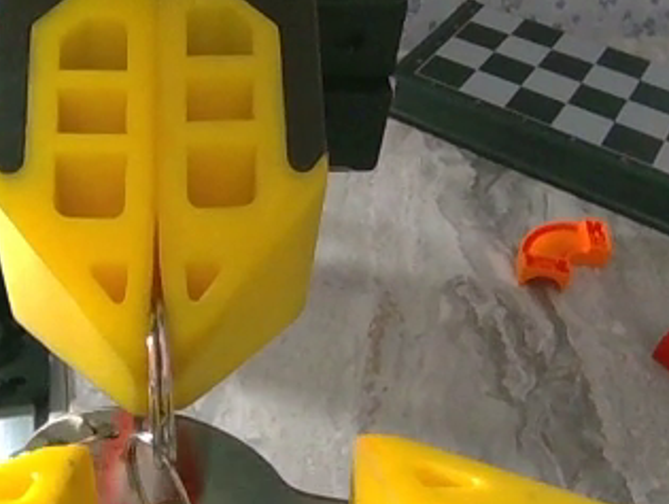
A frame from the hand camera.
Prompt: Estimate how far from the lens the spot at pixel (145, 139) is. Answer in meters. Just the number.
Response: 0.118

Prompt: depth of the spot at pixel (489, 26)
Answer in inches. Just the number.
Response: 31.2

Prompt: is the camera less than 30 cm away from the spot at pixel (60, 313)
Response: Yes

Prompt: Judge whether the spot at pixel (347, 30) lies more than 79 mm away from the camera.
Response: Yes

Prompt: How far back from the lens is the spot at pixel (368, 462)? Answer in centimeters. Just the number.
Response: 9.2

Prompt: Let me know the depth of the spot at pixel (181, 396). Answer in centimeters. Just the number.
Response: 11.7

